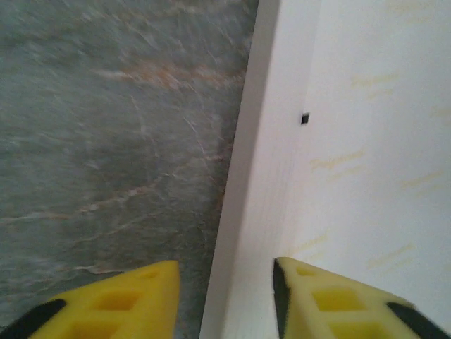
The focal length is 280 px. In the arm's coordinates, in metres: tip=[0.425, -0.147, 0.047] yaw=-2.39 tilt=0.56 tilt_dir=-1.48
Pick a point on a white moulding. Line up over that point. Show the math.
White moulding: pixel (246, 212)
Going straight down, the gripper lands at: (199, 246)
Offset right in the image: about 0.013 m
Offset up in the image: about 0.018 m
Image right, in the arm's axes = (cos(yaw), sin(yaw)) = (cos(-2.39), sin(-2.39)) = (-0.731, -0.683)
Image up, in the arm's axes = (-sin(yaw), cos(yaw)) = (0.683, -0.731)
Move = offset right * image right + offset up * image up = 0.013 * (-0.731, -0.683) + 0.018 * (0.683, -0.731) = (0.003, -0.022) m
Goal = tip + move = (0.425, -0.147) + (0.003, -0.022) = (0.428, -0.169) m
Distance to move = sqrt(0.003^2 + (-0.022)^2) = 0.022 m
Already lined up (within 0.02 m)? 0.022 >= 0.02, so no
